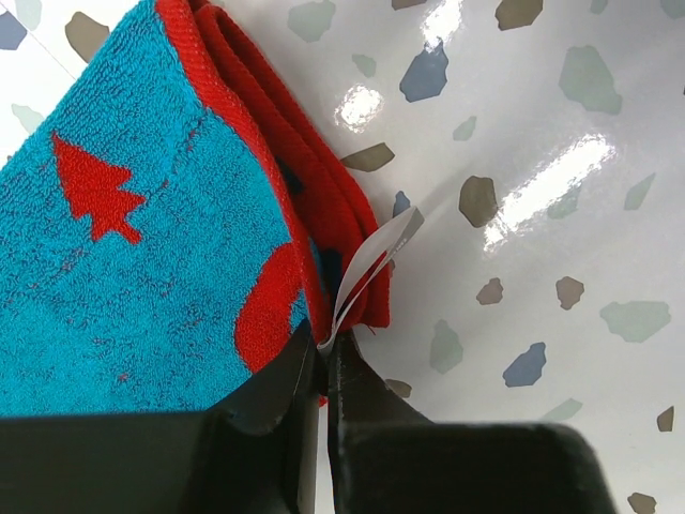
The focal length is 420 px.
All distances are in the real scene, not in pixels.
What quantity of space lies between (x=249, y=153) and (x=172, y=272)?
0.051 meters

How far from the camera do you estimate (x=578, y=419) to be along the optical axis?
14.6 cm

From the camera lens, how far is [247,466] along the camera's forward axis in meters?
0.045

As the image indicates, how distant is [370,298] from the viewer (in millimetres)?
139

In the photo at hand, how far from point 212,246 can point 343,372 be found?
71 millimetres

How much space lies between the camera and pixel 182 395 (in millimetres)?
163

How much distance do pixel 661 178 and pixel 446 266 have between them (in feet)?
0.220

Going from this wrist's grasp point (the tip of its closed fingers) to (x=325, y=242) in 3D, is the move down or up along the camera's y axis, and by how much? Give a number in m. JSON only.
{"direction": "up", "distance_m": 0.030}

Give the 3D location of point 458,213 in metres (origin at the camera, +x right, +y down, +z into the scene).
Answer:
(0.035, -0.015, 0.134)

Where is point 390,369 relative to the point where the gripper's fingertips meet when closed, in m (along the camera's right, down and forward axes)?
(0.023, 0.016, 0.006)

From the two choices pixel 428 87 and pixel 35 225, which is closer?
pixel 428 87

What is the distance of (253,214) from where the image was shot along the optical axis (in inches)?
5.31

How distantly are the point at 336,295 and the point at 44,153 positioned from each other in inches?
4.23

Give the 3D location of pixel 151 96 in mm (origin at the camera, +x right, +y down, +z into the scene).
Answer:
(-60, -50, 126)

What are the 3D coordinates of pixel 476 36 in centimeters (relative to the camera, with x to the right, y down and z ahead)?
(3.7, -6.4, 11.9)

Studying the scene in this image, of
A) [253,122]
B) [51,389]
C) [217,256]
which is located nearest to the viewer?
[253,122]

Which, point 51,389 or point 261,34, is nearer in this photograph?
point 261,34

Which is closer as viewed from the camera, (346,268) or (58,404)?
(346,268)

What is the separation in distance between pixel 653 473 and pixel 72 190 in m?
0.225

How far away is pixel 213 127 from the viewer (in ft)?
0.416

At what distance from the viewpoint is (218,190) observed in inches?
5.25

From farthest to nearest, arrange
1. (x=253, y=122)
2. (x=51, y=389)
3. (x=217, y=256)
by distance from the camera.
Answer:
(x=51, y=389) > (x=217, y=256) > (x=253, y=122)

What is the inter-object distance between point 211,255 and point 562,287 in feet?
0.383

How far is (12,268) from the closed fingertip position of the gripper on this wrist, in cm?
11.9

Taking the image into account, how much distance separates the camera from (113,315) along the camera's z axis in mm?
155

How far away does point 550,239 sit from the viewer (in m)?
0.131

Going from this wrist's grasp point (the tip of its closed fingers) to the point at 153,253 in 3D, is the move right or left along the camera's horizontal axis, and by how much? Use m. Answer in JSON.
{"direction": "left", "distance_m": 0.060}
